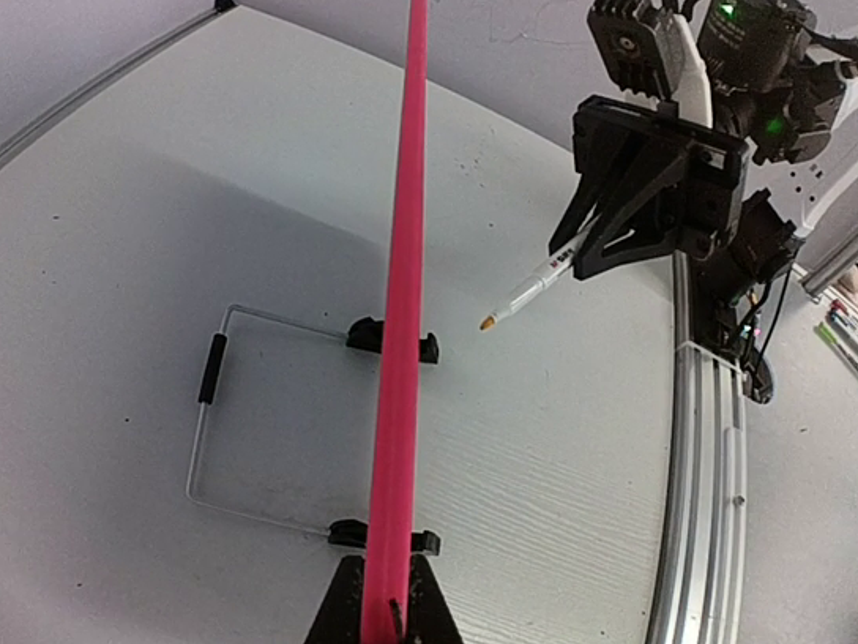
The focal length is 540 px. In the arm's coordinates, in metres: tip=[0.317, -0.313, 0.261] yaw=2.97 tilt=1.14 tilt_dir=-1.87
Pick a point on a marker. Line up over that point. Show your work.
Marker: pixel (548, 273)
Spot straight below the gripper: (390, 571)
Gap right in the picture ≈ 0.088 m
Gap up in the picture ≈ 0.138 m
Picture right, in the arm's axes = (cos(yaw), sin(yaw)) = (cos(2.97), sin(2.97)) = (-0.985, 0.171)
Picture up, in the arm's axes = (-sin(yaw), cos(yaw)) = (-0.171, -0.985)
Move = gap right × picture right + gap up × picture up = 0.088 × (-0.985, 0.171) + 0.138 × (-0.171, -0.985) = (-0.110, -0.121) m
Goal = tip + move = (0.317, -0.313) + (-0.110, -0.121) = (0.207, -0.434) m
Length of the move = √((-0.110)² + (-0.121)²) = 0.164 m
Lined up before moving (within 0.02 m)? 0.164 ≥ 0.02, so no
